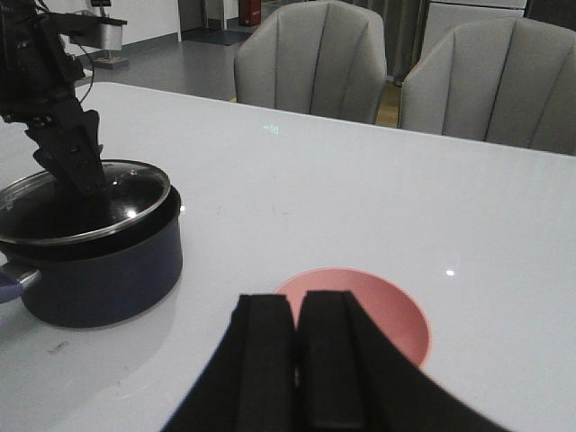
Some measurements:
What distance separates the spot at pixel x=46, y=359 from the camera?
~0.385 meters.
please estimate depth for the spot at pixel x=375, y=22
~1.208 meters.
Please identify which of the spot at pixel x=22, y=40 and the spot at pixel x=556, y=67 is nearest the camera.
The spot at pixel x=22, y=40.
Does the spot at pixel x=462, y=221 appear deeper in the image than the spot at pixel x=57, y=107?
Yes.
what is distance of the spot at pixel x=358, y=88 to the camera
~1.210 meters.
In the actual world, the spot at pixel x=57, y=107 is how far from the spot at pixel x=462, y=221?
~0.482 meters.
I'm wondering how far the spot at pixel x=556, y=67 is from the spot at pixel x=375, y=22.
~0.460 meters.
